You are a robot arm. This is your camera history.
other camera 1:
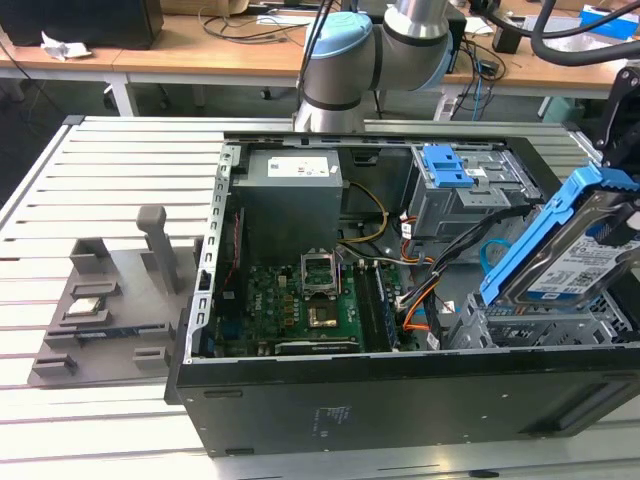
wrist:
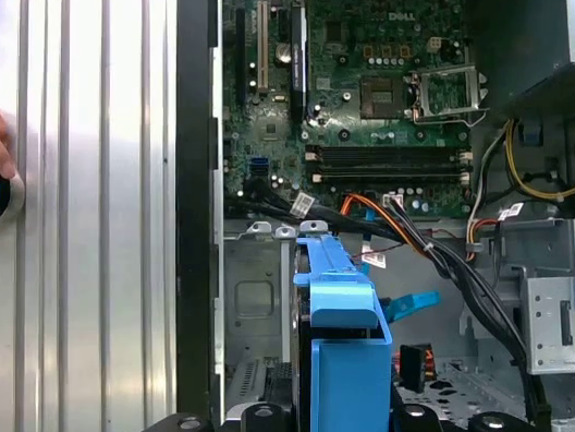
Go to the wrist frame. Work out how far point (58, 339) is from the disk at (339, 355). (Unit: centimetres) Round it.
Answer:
~40 centimeters
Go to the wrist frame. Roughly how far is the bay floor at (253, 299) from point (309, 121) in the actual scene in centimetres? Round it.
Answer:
~18 centimeters
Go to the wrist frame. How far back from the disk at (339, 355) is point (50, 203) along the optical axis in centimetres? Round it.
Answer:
~32 centimeters
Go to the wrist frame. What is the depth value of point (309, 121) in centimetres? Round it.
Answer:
~42 centimeters
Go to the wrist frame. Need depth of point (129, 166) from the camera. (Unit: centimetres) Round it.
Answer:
~43 centimeters
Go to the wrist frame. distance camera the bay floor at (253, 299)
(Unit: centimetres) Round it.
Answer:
~42 centimeters
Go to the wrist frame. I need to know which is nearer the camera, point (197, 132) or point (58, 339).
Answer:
point (197, 132)
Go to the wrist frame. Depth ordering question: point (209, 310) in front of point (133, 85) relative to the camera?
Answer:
yes
